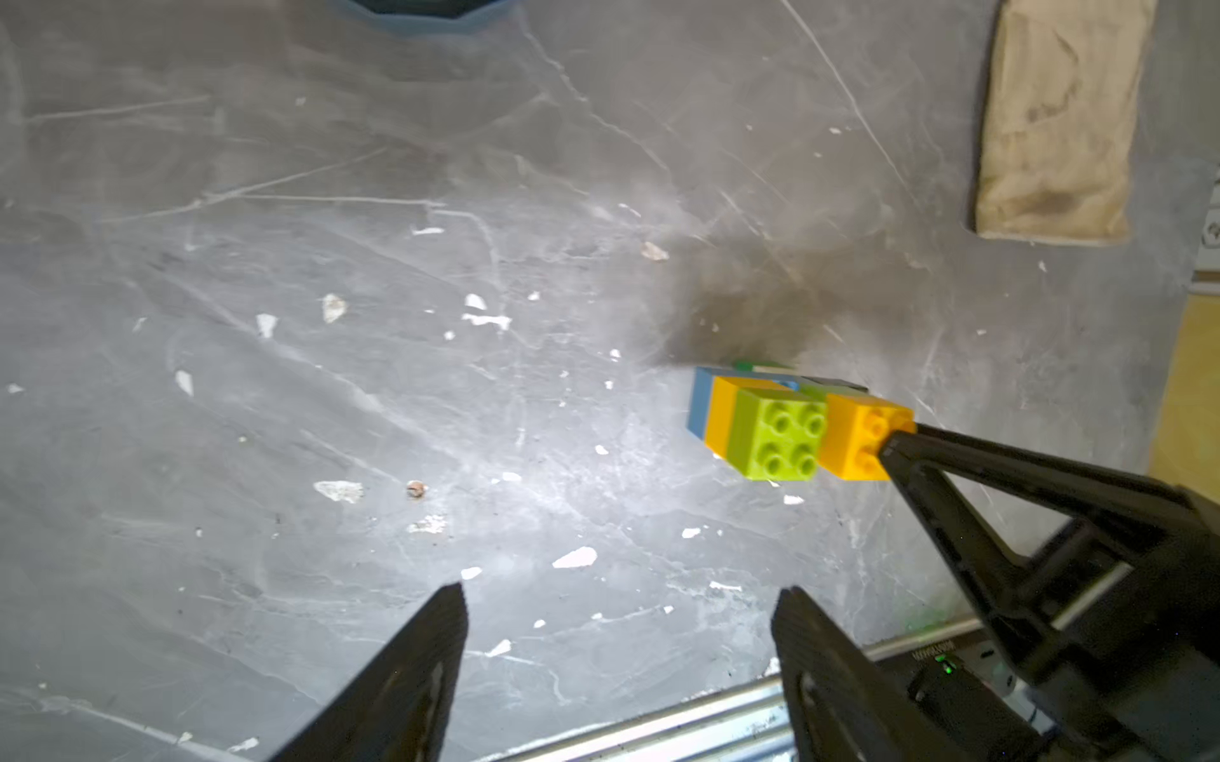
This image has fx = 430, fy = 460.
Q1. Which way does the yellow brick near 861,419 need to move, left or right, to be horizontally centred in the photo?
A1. Left.

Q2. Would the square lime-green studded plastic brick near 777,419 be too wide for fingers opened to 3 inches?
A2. No.

